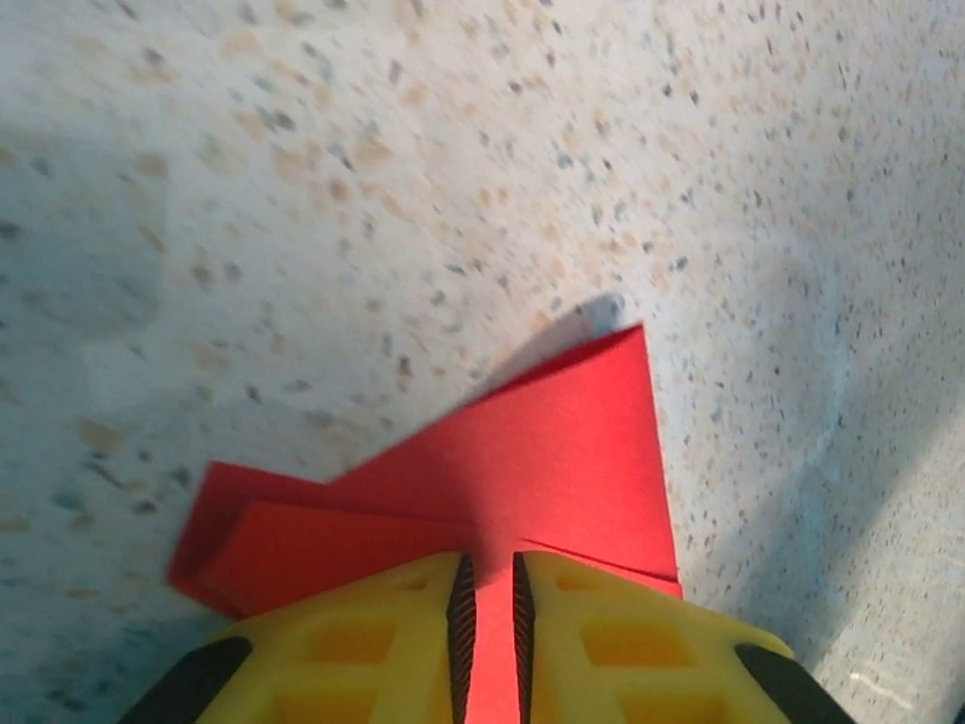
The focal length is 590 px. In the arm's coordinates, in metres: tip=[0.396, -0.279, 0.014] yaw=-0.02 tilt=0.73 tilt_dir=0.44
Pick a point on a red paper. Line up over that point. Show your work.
Red paper: at (548, 463)
Where the gripper would land: (476, 567)
Gap right in the image ≈ 0.015 m
Gap up in the image ≈ 0.015 m
Image right, in the arm's axes = (cos(yaw), sin(yaw)) = (cos(-0.02), sin(-0.02)) = (1.000, -0.020)
Image up, in the arm's axes = (-sin(yaw), cos(yaw)) = (0.020, 1.000)
Move = gap right · image right + gap up · image up = 0.015 · (1.000, -0.020) + 0.015 · (0.020, 1.000) = (0.015, 0.015) m
Goal = tip + move = (0.396, -0.279) + (0.015, 0.015) = (0.411, -0.264) m
Distance to move = √(0.015² + 0.015²) = 0.021 m
Lined up already (within 0.02 m)? 0.021 ≥ 0.02, so no
